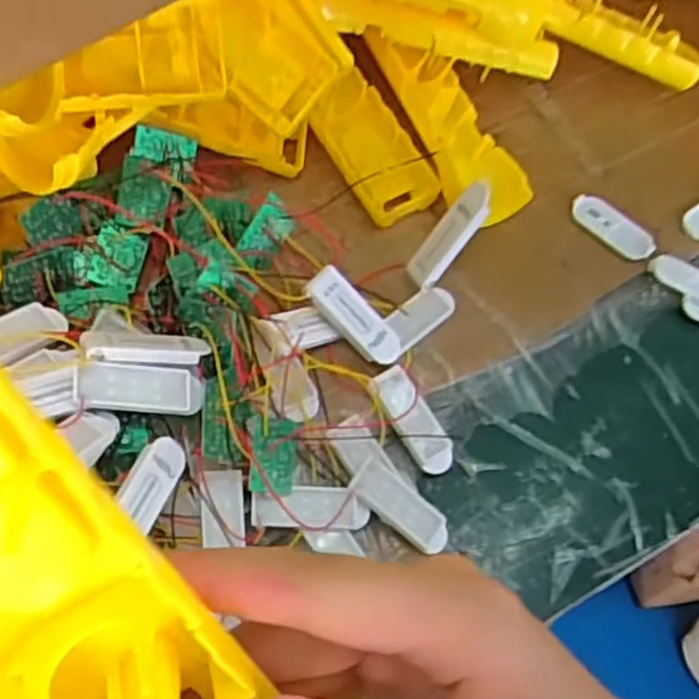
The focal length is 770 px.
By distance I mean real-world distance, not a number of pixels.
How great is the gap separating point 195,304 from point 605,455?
8.81 inches

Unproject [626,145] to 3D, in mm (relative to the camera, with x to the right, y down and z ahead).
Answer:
(160, -115, 501)

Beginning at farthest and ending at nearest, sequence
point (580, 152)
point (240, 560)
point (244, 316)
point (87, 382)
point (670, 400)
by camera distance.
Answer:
point (580, 152), point (670, 400), point (244, 316), point (87, 382), point (240, 560)

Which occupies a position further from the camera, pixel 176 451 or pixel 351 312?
pixel 351 312

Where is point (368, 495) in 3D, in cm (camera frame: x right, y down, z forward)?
(0.9, 7.2, 37.0)

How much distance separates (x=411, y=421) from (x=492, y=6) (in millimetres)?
233

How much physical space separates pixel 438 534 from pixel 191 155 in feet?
0.776

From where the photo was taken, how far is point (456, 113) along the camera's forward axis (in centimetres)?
47.8

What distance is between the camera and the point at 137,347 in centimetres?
34.1

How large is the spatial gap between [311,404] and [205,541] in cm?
8.9

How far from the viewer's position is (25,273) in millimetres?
362

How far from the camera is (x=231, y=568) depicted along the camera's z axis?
0.478ft

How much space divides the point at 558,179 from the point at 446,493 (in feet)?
0.657

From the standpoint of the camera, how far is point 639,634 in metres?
1.175

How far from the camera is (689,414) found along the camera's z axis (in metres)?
0.430

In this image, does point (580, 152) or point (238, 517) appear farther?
point (580, 152)

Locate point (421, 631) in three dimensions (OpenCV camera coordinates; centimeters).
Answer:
(1.4, 5.7, 15.0)

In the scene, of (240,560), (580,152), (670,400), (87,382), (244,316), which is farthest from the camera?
(580,152)

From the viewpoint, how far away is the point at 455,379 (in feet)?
1.375

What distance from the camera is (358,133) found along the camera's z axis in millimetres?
472

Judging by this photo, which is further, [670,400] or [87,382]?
[670,400]

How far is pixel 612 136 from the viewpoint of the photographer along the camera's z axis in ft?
1.654

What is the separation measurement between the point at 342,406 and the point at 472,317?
0.299 feet
